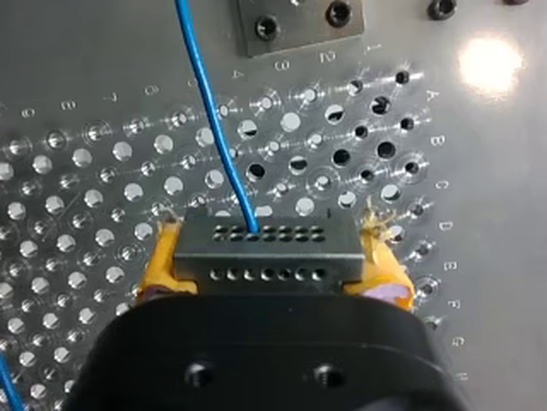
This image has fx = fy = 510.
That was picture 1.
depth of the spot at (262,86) 23.0 centimetres
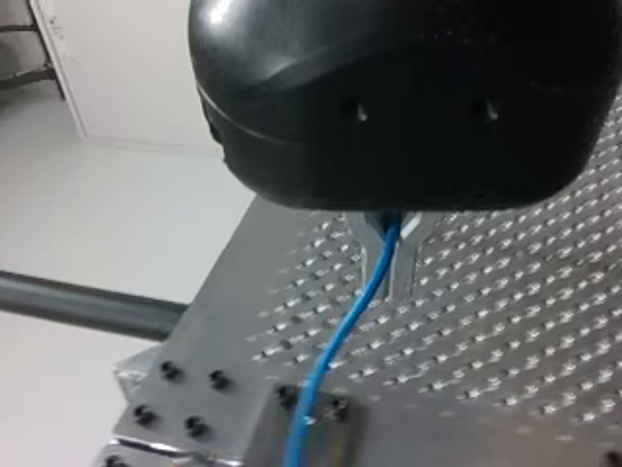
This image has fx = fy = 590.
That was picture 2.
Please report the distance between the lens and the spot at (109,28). 161.0 centimetres
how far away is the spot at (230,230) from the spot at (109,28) 62.9 centimetres
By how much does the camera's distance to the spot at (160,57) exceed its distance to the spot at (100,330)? 119.0 centimetres
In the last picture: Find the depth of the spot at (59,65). 174.6 centimetres
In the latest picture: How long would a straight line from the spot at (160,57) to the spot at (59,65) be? 33.8 centimetres
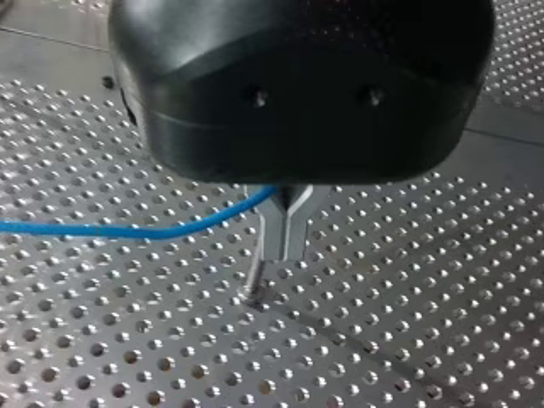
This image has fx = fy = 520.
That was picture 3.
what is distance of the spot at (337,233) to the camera 38.0 centimetres
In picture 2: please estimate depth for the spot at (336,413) 31.0 centimetres
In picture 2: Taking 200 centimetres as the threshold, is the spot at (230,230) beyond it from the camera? No
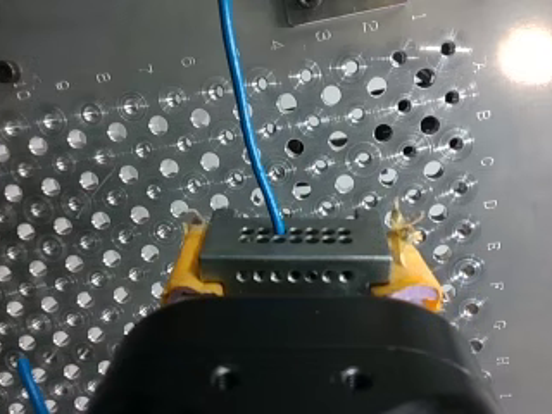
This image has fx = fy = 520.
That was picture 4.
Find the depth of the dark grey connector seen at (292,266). 11.2 centimetres
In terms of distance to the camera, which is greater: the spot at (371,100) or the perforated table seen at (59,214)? The perforated table seen at (59,214)
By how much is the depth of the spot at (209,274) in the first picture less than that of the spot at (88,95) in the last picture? 12.8 centimetres
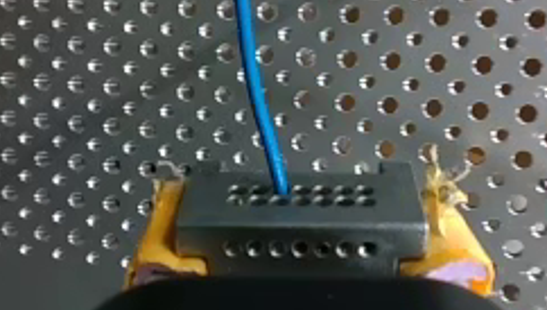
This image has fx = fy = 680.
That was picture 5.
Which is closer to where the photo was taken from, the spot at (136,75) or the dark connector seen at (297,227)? The dark connector seen at (297,227)
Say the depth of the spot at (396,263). 11.3 centimetres
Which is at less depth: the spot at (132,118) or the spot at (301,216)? The spot at (301,216)
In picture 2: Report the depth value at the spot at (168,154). 182.2 centimetres
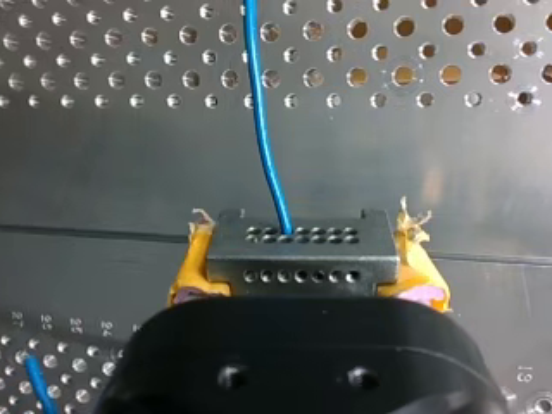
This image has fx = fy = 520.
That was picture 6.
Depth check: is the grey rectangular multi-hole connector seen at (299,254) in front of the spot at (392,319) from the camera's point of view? No
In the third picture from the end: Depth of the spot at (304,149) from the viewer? 23.5 centimetres
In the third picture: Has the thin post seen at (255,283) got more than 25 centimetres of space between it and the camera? Yes
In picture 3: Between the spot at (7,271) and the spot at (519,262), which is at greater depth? The spot at (519,262)
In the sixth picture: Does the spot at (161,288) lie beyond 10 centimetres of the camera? Yes
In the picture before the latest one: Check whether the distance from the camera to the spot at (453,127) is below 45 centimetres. Yes
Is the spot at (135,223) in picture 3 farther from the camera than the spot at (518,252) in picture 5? Yes
